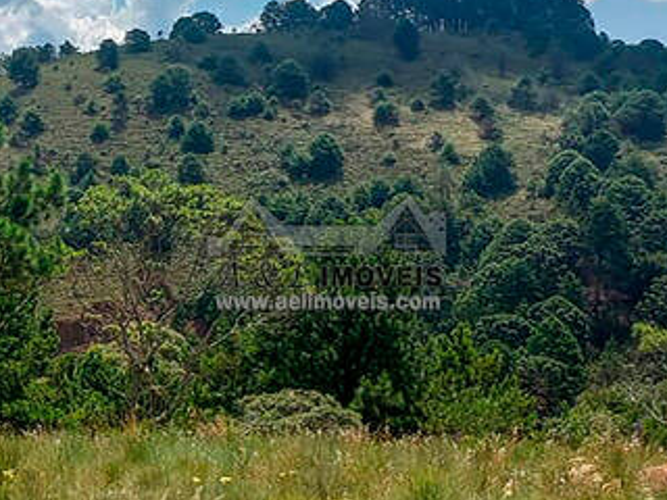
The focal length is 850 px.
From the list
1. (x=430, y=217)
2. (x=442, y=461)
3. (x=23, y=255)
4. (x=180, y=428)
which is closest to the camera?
(x=442, y=461)

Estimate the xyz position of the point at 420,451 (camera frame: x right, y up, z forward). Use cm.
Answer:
(77, -179, 753)

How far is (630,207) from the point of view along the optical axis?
73.5m

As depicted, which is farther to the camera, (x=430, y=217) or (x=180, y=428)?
(x=430, y=217)

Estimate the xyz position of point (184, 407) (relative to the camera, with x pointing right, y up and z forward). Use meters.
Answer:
(-3.98, -4.21, 22.60)

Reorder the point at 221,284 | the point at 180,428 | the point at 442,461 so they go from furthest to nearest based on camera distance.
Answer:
the point at 221,284 → the point at 180,428 → the point at 442,461

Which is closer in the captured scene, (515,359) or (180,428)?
(180,428)

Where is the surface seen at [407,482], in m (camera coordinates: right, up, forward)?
(0.51, -1.61, 5.86)

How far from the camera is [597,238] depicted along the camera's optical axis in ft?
225

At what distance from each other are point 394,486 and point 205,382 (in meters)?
21.0

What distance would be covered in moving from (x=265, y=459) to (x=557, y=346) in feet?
148

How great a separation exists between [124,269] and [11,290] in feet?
9.58

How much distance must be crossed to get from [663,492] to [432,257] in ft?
85.8

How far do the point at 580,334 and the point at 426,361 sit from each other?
109 ft

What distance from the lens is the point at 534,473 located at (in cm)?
641

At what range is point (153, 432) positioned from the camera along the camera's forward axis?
9.57 meters

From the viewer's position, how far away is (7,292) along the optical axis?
72.5 feet

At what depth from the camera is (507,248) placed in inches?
2612

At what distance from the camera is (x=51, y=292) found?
26.7m

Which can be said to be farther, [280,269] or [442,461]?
[280,269]

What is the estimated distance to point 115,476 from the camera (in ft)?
21.9

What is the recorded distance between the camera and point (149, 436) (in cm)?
870

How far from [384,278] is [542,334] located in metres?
26.0
